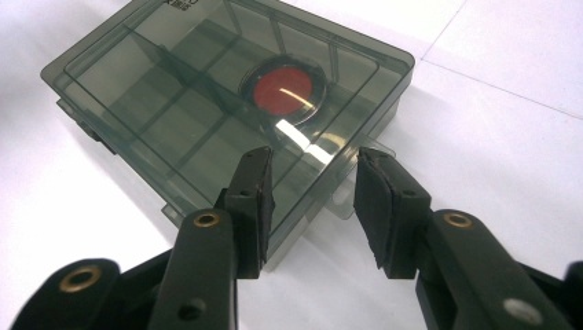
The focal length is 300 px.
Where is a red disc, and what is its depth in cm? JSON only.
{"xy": [282, 90], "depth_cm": 20.1}
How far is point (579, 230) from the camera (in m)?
0.145
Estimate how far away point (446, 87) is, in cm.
19.2
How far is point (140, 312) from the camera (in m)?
0.060
